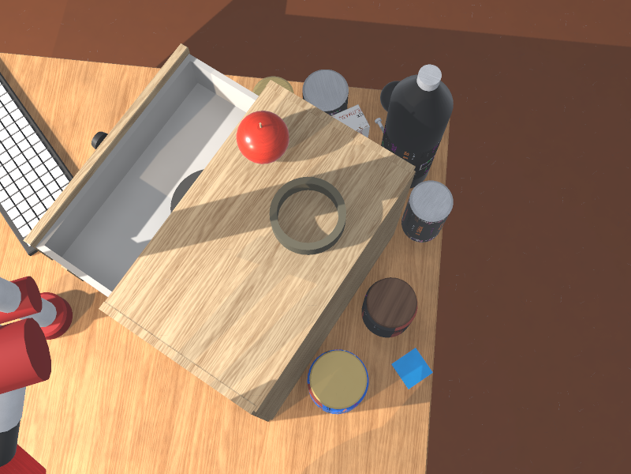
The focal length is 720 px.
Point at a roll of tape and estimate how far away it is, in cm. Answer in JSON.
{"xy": [301, 186], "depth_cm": 89.5}
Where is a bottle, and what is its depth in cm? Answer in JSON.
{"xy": [418, 119], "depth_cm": 97.7}
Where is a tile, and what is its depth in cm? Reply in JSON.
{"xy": [412, 368], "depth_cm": 112.7}
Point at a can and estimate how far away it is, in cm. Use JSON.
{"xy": [427, 211], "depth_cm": 107.5}
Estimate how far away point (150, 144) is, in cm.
102.5
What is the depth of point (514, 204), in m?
2.142
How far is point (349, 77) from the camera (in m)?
2.263
